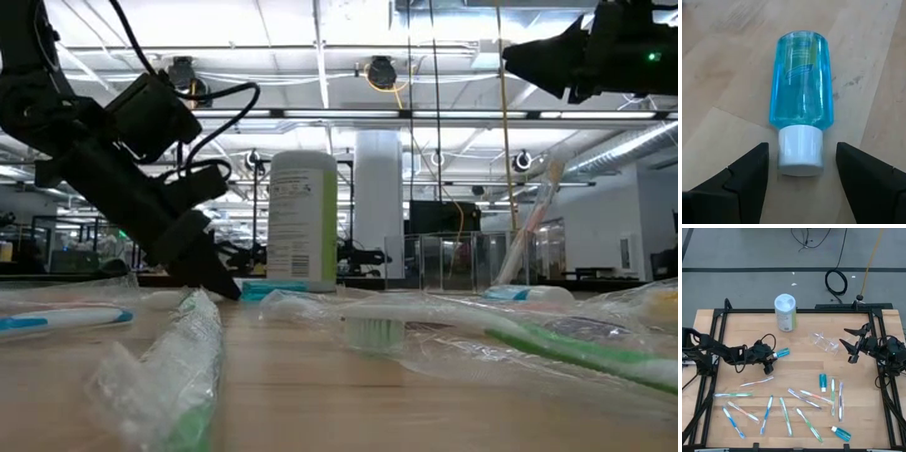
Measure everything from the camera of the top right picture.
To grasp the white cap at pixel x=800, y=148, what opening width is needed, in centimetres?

I'd say 2 centimetres.

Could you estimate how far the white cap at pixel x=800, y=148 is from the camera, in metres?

It's roughly 0.09 metres from the lens.

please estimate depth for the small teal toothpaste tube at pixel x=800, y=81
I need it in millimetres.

Roughly 107 millimetres from the viewpoint.

